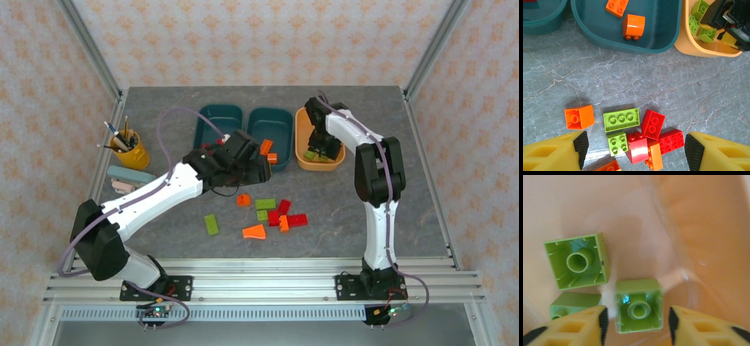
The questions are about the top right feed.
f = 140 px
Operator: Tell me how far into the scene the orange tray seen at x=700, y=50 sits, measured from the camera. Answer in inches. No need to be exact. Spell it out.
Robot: Ten inches
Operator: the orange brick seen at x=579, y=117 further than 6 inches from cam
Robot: Yes
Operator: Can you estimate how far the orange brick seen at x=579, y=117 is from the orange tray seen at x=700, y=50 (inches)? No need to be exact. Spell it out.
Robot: Nine inches
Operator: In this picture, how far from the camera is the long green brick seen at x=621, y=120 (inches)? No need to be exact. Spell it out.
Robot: Ten inches
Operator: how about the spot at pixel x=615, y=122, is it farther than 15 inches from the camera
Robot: No
